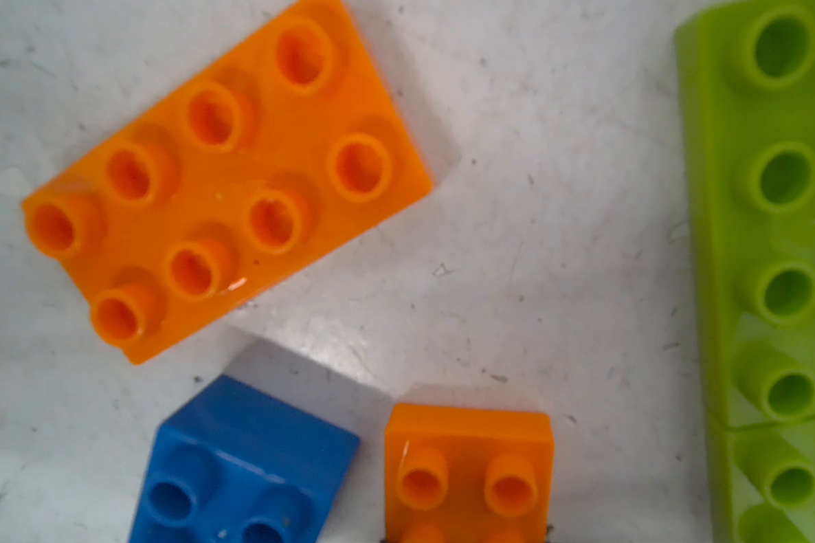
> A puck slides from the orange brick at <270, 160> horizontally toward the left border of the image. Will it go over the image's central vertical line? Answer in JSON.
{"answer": "no"}
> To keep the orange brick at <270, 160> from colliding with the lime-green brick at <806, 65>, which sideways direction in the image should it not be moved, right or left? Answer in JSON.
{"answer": "right"}
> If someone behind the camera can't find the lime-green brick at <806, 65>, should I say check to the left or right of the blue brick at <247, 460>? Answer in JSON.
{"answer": "right"}
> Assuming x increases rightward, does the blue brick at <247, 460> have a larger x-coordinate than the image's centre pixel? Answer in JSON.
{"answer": "no"}
